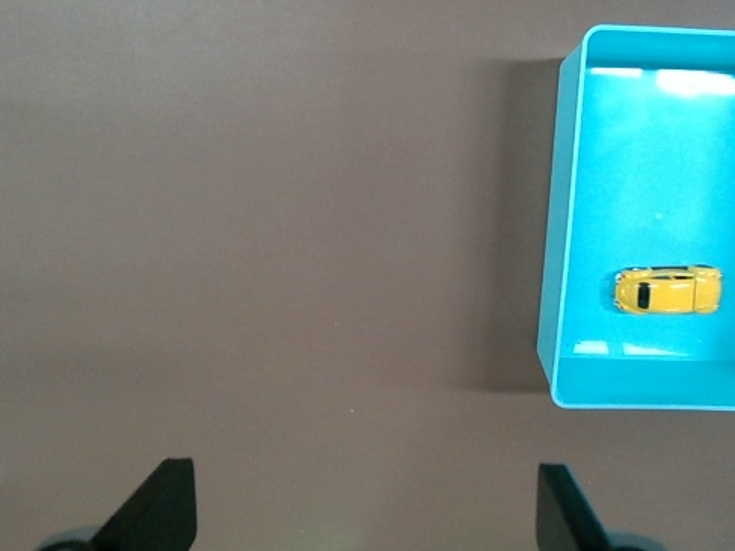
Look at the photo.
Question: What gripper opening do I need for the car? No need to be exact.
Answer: 2 in

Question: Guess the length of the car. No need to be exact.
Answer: 4 in

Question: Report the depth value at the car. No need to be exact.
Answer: 22 in

